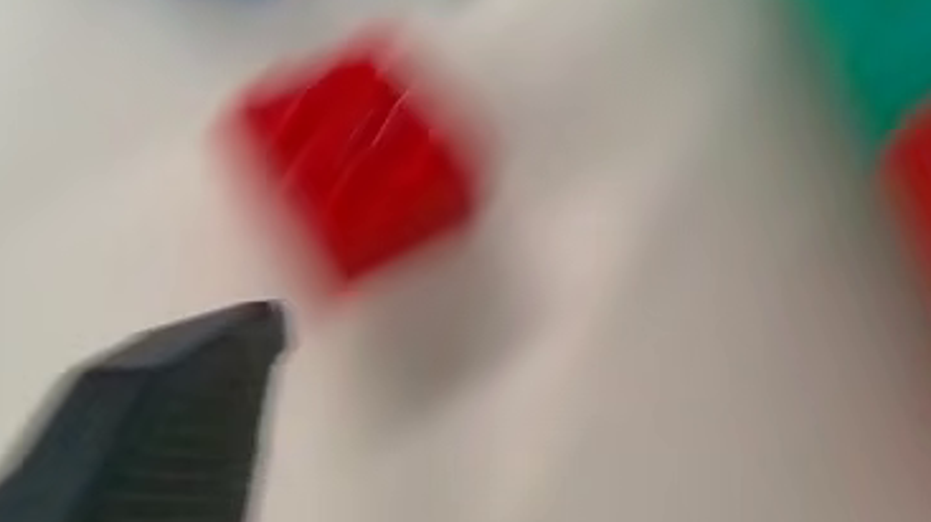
Give your best guess for how wide the red block near (346,138) is. Report lengths in cm. Answer in JSON.
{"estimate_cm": 2.8}
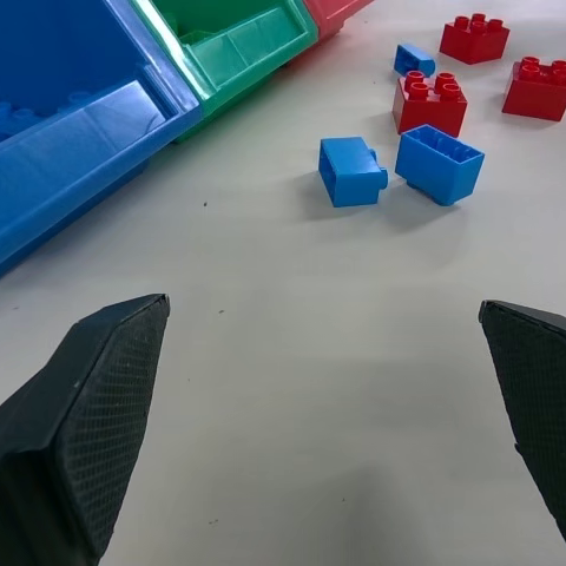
Give your best guess for how wide the blue block near (439,165) is. Report lengths in cm. Answer in JSON.
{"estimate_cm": 2.6}
